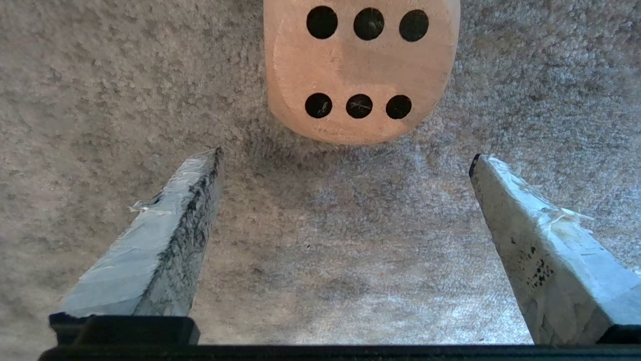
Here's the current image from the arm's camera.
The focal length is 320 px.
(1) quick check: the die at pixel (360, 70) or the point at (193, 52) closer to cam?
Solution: The die at pixel (360, 70)
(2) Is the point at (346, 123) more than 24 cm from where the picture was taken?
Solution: No
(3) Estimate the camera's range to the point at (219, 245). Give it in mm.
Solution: 197 mm
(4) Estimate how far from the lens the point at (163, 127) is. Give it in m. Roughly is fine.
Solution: 0.15 m
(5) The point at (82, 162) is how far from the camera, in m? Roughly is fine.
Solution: 0.16 m
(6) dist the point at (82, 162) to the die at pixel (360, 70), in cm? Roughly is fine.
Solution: 15 cm
